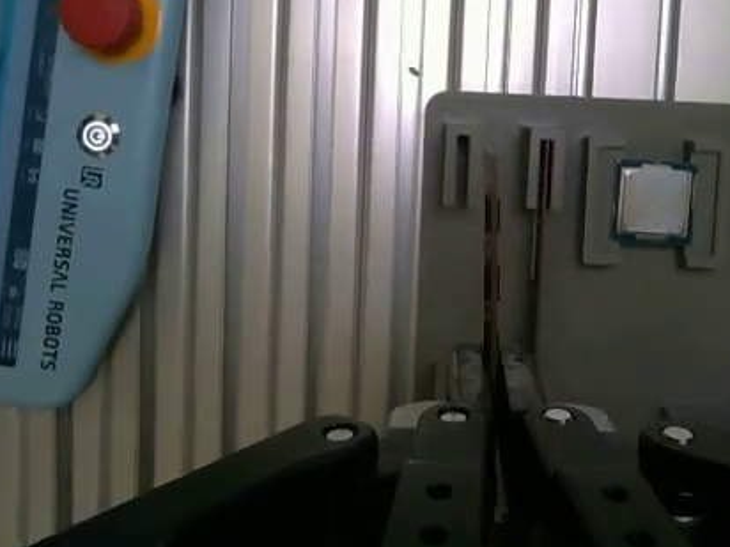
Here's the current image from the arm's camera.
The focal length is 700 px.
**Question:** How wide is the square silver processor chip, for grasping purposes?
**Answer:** 3.2 centimeters

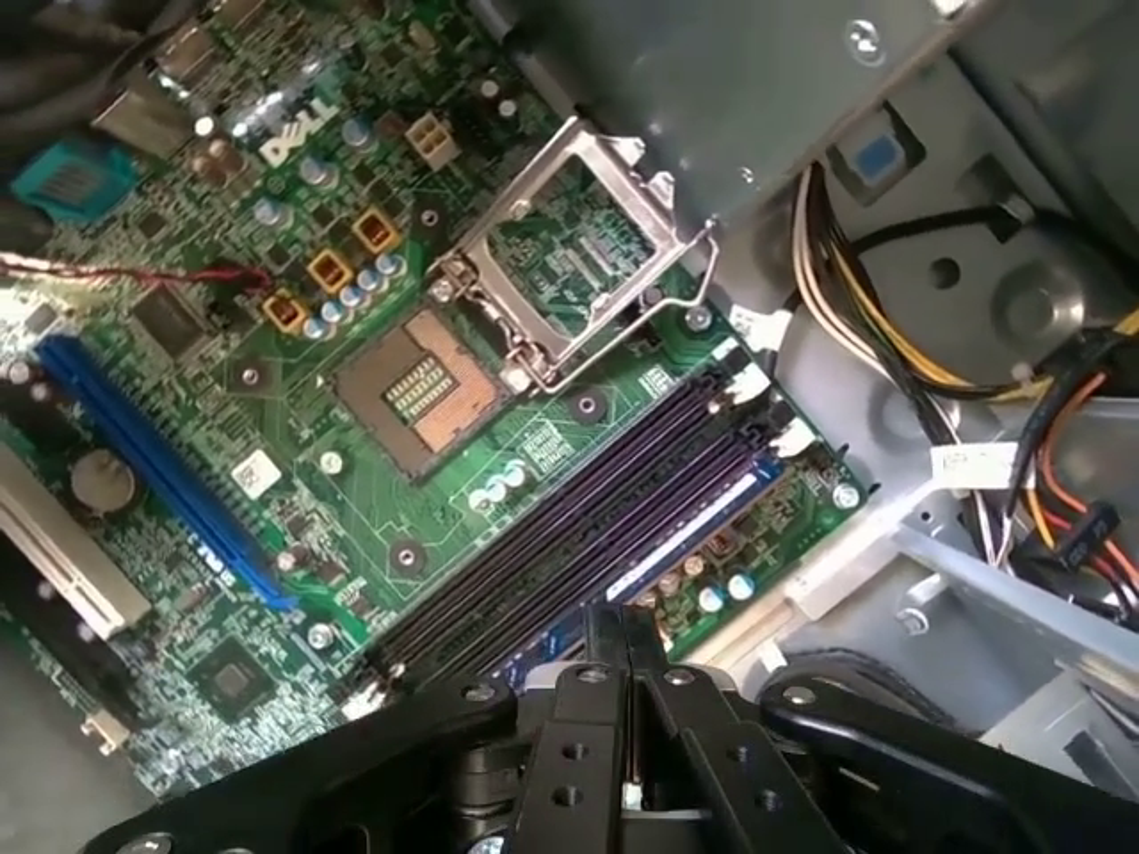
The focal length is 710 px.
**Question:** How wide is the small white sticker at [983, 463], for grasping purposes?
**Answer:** 1.2 centimeters

